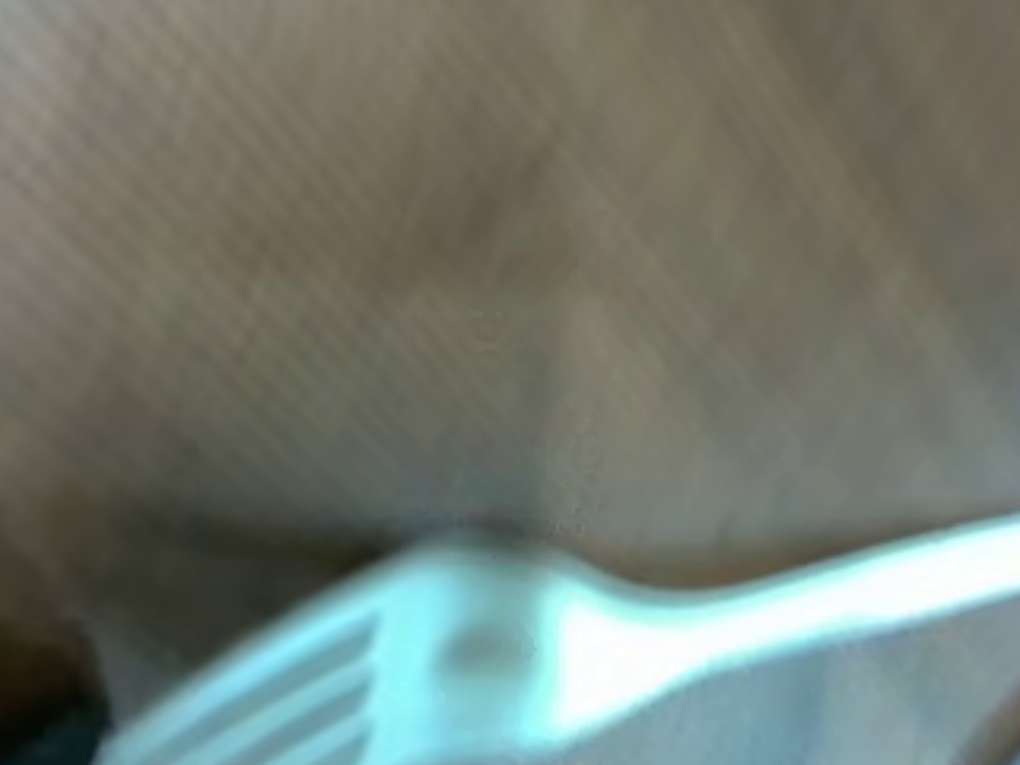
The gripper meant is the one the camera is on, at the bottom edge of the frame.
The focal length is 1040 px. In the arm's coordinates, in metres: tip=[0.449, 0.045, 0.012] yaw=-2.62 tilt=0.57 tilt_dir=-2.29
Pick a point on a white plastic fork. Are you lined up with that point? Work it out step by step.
White plastic fork: at (481, 649)
Spot straight below the gripper: (467, 610)
Error right in the picture ≈ 0.001 m
Error up in the picture ≈ -0.005 m
Picture right, in the arm's axes = (cos(yaw), sin(yaw)) = (cos(-2.62), sin(-2.62)) = (-0.867, -0.498)
Picture up, in the arm's axes = (-sin(yaw), cos(yaw)) = (0.498, -0.867)
Move = error right × picture right + error up × picture up = 0.001 × (-0.867, -0.498) + (-0.005) × (0.498, -0.867) = (-0.003, 0.004) m
Goal = tip + move = (0.449, 0.045) + (-0.003, 0.004) = (0.446, 0.049) m
Length of the move = √((-0.003)² + 0.004²) = 0.005 m
Lined up (within 0.02 m)? 0.005 < 0.02, so yes
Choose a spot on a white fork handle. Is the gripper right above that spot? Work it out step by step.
White fork handle: at (916, 579)
Spot straight below the gripper: (467, 610)
Error right in the picture ≈ 0.076 m
Error up in the picture ≈ -0.016 m, after correcting for the viewing angle (in raw pixels, the point is above the landing spot)
Picture right, in the arm's axes = (cos(yaw), sin(yaw)) = (cos(-2.62), sin(-2.62)) = (-0.867, -0.498)
Picture up, in the arm's axes = (-sin(yaw), cos(yaw)) = (0.498, -0.867)
Move = error right × picture right + error up × picture up = 0.076 × (-0.867, -0.498) + (-0.016) × (0.498, -0.867) = (-0.074, -0.024) m
Goal = tip + move = (0.449, 0.045) + (-0.074, -0.024) = (0.375, 0.021) m
Length of the move = √((-0.074)² + (-0.024)²) = 0.078 m
Lined up (within 0.02 m)? 0.078 ≥ 0.02, so no
